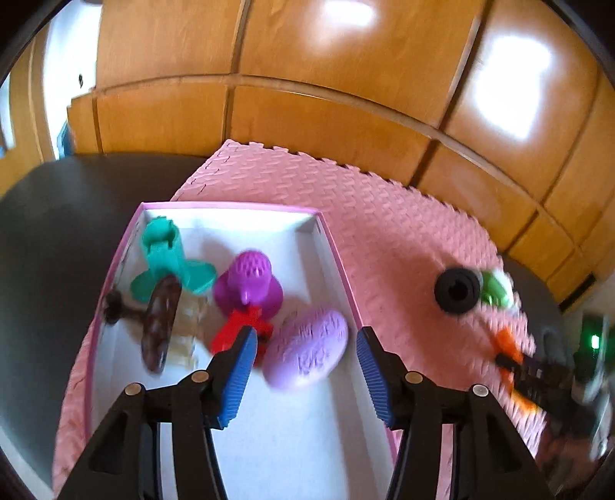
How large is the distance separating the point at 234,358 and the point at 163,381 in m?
0.092

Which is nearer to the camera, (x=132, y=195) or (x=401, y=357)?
(x=401, y=357)

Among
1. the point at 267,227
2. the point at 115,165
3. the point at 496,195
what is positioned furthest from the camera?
the point at 496,195

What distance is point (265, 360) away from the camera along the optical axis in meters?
0.141

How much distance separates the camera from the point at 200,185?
271mm

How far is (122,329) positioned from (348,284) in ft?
0.604

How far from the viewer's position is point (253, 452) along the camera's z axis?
0.375 feet

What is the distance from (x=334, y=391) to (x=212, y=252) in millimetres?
158

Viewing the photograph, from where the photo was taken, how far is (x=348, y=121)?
347 millimetres

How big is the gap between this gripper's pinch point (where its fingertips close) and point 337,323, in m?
0.042

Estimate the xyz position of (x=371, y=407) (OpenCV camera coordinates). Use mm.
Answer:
(45, 94, 137)

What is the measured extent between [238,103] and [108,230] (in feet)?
0.976

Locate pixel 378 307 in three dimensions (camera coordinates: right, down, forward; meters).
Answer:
(0.070, 0.037, 0.219)

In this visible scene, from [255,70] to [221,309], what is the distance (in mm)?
380

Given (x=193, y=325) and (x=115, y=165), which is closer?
(x=193, y=325)

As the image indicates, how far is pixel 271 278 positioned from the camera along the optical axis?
0.649 feet

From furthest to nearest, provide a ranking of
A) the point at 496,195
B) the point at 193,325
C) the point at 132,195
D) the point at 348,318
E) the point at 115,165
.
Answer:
the point at 496,195, the point at 115,165, the point at 132,195, the point at 348,318, the point at 193,325

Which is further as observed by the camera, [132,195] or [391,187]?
[391,187]

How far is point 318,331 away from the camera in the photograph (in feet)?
0.515

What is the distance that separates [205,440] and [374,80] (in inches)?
17.51

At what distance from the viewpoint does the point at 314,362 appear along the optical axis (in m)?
0.139

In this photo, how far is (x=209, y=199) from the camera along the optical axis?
258 millimetres

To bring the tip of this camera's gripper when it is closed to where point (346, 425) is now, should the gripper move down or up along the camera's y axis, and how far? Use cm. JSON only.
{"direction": "down", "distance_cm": 7.6}

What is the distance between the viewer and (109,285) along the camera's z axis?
0.132m

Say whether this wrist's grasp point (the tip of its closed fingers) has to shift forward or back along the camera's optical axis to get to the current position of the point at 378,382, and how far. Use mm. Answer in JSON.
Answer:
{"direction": "back", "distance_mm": 53}

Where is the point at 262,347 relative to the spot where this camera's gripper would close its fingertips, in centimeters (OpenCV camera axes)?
(-2.9, 1.9, 2.5)

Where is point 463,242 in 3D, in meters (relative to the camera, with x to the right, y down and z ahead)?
(0.278, -0.046, 0.350)
